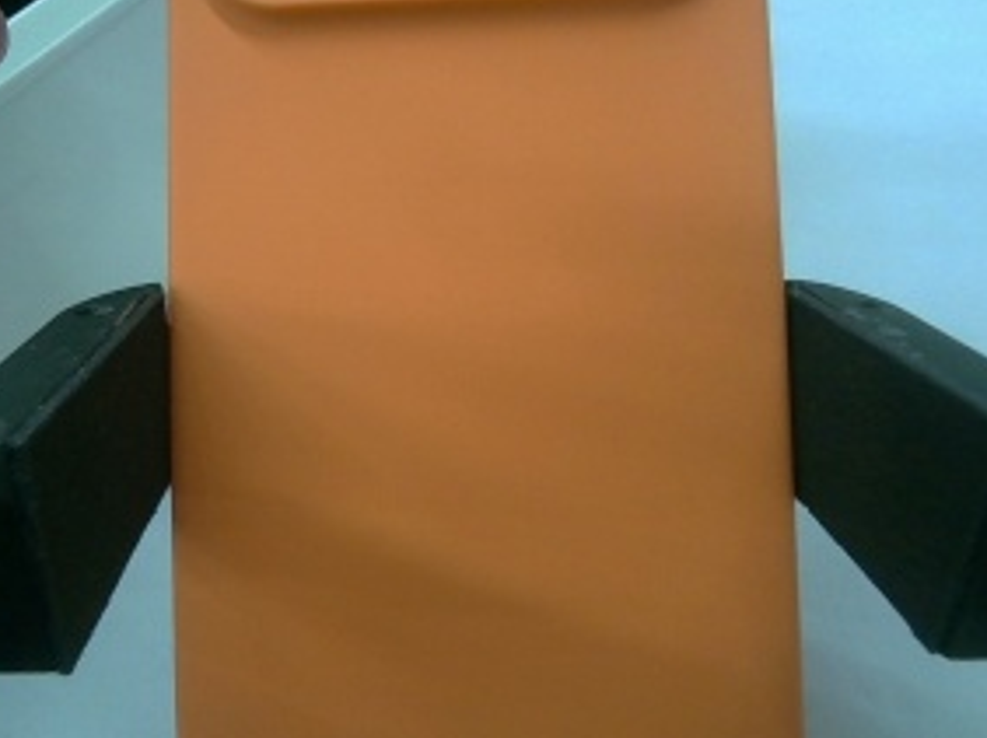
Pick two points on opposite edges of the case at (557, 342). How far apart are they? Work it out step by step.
Actual size ≈ 7.3 cm
Edges: (173, 342), (785, 342)
Size in the image = 785 − 173 = 612 px
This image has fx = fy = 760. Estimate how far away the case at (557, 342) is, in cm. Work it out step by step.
Distance = focal length × actual size / size in the image = 760 × 7.3 / 612 = 9.1 cm
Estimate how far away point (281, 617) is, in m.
0.085
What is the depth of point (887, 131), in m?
0.199
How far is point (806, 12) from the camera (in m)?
0.254
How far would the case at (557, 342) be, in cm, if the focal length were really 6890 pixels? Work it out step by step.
Distance = focal length × actual size / size in the image = 6890 × 7.3 / 612 = 82.2 cm
